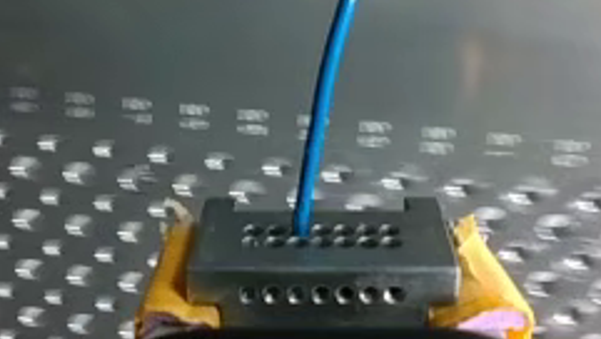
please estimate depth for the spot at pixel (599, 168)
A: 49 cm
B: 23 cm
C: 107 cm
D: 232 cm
B

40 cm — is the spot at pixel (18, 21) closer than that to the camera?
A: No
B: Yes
B

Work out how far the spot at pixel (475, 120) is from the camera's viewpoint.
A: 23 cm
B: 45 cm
A

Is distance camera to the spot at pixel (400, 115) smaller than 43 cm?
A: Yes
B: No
A

